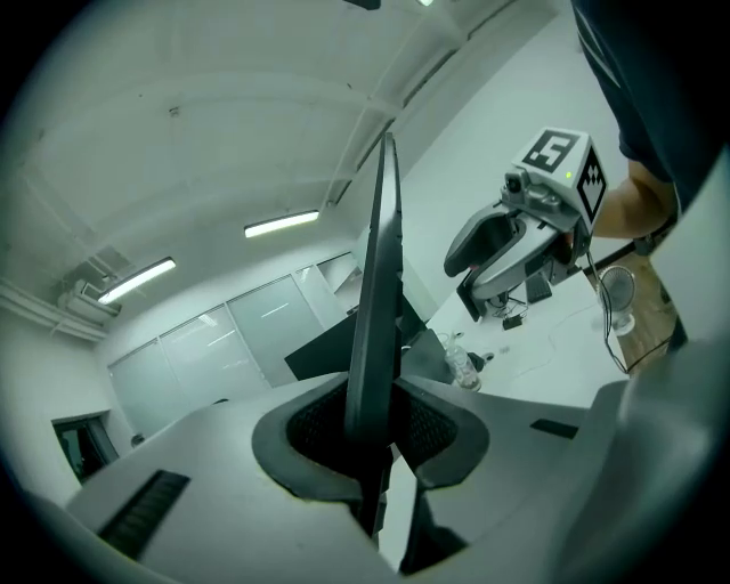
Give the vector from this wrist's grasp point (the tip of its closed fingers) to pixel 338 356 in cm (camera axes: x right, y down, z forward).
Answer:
(-10.3, 18.7, 49.5)

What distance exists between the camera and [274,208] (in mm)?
2732

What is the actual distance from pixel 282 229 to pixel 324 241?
90.8 cm

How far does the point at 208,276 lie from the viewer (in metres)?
2.089

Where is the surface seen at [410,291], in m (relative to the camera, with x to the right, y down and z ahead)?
(0.885, 0.009, 3.255)

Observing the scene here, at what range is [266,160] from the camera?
1843 millimetres

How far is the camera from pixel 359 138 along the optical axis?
253.9cm

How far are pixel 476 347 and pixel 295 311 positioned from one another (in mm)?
2604

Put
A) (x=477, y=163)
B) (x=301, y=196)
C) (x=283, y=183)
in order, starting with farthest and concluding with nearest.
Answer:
(x=301, y=196) > (x=283, y=183) > (x=477, y=163)

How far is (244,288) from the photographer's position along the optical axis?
2.380 metres

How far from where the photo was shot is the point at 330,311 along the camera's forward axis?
3.067m

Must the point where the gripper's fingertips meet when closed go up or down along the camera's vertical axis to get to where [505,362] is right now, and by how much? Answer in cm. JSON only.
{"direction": "down", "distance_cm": 21.2}

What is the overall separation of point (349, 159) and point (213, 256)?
3025mm

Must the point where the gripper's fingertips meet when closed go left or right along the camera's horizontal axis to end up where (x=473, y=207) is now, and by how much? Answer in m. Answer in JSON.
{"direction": "right", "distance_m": 1.508}

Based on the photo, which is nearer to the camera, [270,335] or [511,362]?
[511,362]

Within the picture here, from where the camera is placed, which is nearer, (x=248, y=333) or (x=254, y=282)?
(x=248, y=333)

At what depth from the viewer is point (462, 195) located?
6.762 feet

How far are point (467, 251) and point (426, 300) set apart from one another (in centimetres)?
305.1

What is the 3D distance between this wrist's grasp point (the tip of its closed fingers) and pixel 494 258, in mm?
143

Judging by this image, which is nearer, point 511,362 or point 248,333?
point 511,362

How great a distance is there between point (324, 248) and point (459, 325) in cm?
311.3

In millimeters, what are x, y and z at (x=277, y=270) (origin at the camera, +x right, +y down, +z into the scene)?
(-1498, -349, 2805)

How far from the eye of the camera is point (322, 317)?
2.937 meters

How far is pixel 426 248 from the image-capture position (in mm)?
2734

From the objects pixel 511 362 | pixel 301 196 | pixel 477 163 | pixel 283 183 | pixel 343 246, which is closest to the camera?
pixel 511 362

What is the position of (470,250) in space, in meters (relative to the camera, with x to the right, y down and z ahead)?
(0.127, -0.048, 0.184)

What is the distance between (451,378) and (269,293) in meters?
2.738
